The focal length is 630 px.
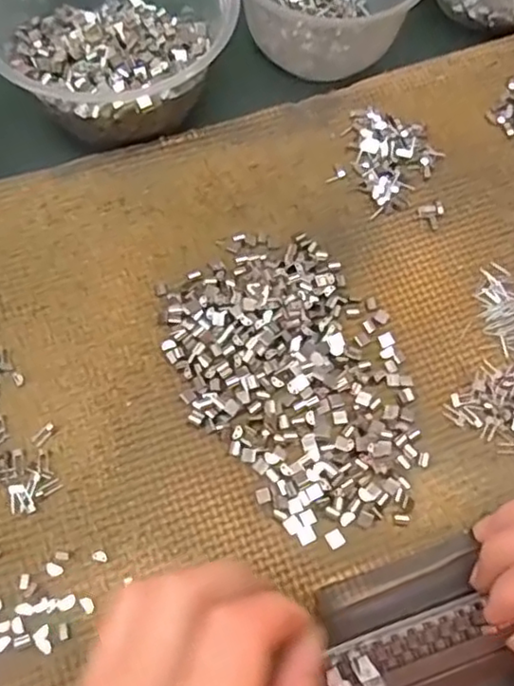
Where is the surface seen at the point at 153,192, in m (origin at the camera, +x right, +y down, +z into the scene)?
(-0.057, -0.083, 0.349)

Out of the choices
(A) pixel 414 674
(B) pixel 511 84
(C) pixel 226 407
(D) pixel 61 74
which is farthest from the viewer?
(B) pixel 511 84

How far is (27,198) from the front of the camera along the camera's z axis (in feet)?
1.12

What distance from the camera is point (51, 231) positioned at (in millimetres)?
336

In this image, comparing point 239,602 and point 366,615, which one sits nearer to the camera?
point 239,602

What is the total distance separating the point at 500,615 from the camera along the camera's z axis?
0.24 metres

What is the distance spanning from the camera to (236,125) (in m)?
0.37

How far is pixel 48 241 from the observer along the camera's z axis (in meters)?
0.33

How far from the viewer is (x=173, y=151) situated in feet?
1.18

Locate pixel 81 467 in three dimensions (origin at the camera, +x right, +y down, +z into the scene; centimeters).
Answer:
(-8.1, 5.7, 28.7)

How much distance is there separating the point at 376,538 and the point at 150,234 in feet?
0.63

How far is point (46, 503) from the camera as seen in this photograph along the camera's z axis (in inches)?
11.00

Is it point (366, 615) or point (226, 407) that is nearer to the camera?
point (366, 615)

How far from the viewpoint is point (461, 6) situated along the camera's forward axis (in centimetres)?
39.7

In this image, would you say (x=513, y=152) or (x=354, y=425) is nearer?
(x=354, y=425)

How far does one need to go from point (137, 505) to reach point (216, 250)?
13.7 centimetres

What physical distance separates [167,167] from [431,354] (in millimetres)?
176

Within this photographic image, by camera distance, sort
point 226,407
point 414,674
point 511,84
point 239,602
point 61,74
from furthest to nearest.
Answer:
point 511,84 > point 61,74 > point 226,407 > point 414,674 > point 239,602

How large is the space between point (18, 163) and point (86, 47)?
87 mm

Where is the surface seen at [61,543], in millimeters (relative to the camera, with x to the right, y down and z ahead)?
(-85, 87, 273)

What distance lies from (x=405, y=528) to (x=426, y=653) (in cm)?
5.1

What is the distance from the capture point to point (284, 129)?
367 millimetres

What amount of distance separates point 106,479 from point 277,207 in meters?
0.17
